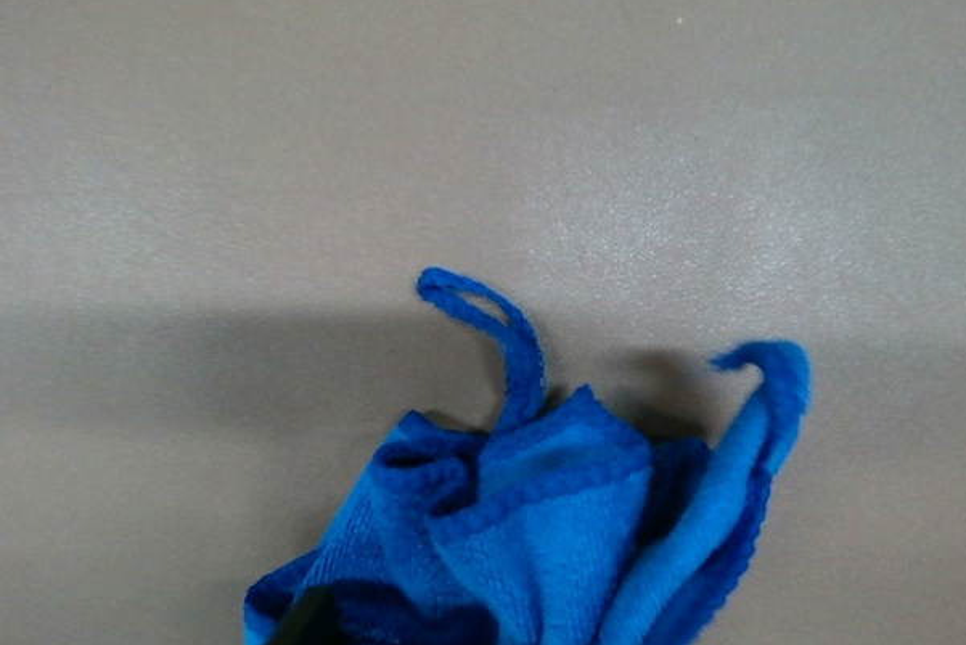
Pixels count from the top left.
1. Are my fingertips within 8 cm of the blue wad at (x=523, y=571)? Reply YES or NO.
YES
